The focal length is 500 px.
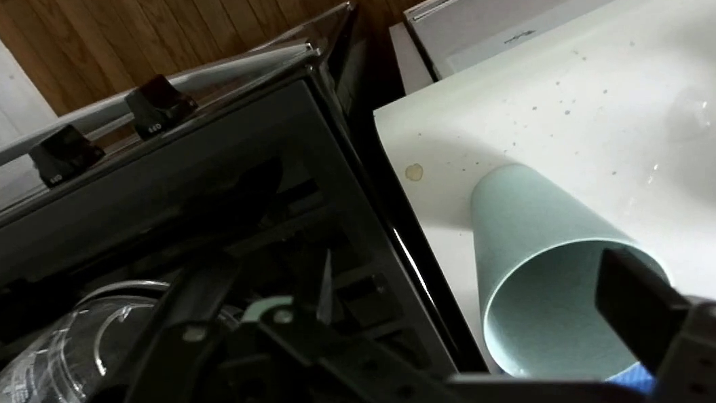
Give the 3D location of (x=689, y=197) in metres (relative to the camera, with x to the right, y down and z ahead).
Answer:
(0.229, -0.003, 0.338)

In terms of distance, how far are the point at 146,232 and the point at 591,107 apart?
299 millimetres

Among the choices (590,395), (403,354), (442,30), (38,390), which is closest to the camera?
(590,395)

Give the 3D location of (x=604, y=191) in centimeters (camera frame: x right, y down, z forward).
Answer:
(16.9, -0.7, 33.6)

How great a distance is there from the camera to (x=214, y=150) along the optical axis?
11.76 inches

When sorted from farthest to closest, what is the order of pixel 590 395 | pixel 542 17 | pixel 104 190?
pixel 542 17
pixel 104 190
pixel 590 395

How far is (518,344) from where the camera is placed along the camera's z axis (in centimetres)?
26.5

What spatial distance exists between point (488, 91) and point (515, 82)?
1.7 centimetres

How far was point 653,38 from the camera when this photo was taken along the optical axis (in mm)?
292

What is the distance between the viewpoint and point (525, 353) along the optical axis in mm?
260

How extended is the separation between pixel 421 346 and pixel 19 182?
420 mm

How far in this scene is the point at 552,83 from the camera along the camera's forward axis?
0.304 m

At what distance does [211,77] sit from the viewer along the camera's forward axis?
443mm

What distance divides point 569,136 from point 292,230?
7.41 inches

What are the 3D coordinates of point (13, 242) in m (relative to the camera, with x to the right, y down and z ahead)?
(-0.228, 0.027, 0.336)

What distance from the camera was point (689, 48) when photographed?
0.294 m

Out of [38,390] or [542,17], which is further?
[542,17]

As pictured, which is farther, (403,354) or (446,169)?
(403,354)

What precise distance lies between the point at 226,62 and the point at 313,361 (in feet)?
1.322

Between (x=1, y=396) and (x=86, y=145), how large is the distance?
0.655 ft

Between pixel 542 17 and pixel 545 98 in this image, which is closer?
pixel 545 98

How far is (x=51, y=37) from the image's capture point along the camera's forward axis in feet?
3.987

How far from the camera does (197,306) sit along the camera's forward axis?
9.78 inches
